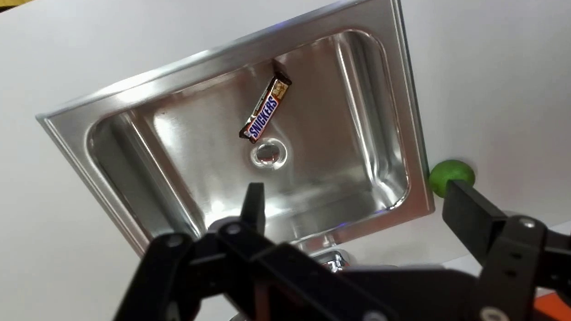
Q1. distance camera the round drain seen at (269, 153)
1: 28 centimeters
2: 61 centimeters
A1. 2

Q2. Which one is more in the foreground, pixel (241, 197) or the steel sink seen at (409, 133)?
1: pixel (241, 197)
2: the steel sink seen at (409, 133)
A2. 2

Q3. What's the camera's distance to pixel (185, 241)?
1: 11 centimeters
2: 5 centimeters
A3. 1

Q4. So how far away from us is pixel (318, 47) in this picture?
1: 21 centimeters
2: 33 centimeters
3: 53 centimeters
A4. 3

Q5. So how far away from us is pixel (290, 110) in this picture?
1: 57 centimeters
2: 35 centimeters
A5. 1

